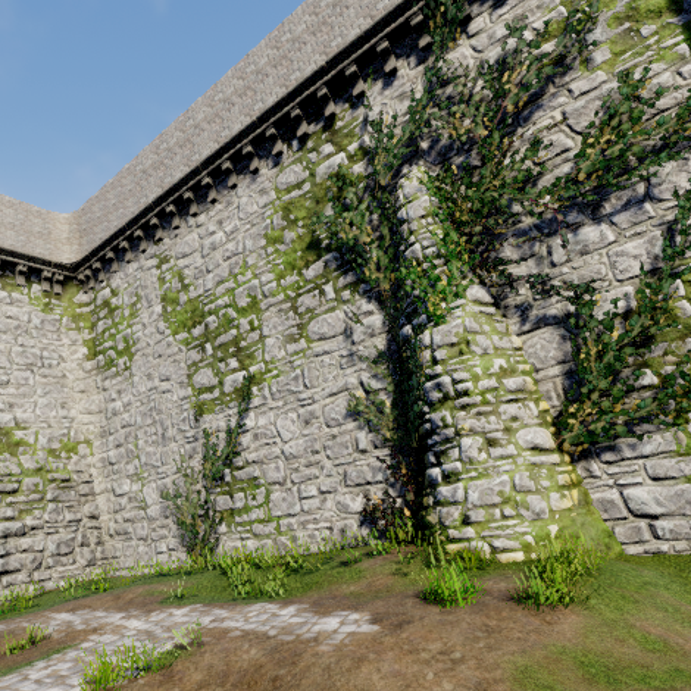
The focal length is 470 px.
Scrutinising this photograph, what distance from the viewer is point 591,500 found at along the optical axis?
9.43 metres

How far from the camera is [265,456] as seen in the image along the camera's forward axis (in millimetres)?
13758

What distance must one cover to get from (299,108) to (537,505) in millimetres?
12557

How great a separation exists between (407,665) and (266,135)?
14.4 meters

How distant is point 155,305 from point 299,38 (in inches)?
395

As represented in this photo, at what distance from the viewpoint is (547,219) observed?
35.1 ft

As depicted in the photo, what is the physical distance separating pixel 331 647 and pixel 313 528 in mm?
6791

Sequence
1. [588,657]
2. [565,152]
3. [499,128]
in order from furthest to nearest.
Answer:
[499,128]
[565,152]
[588,657]

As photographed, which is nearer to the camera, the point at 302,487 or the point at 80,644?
the point at 80,644

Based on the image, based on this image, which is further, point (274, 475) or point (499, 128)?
point (274, 475)

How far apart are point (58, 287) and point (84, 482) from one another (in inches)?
336

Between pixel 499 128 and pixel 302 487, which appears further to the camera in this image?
pixel 302 487

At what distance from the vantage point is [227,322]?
15333 mm

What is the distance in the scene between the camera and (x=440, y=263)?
11081 millimetres

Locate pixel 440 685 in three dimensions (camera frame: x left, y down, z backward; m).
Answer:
(-1.00, 3.64, -4.94)

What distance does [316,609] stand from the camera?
299 inches

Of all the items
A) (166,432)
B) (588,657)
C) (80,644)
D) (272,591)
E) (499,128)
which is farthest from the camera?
(166,432)

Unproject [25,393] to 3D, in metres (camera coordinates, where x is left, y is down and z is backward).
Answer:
(12.40, 1.85, -17.08)

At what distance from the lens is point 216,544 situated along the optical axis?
562 inches

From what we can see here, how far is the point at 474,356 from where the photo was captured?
33.0 ft

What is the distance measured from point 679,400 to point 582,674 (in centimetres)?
582

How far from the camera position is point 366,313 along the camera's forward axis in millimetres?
12652

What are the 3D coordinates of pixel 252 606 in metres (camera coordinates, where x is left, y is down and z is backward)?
(1.77, 4.89, -8.42)
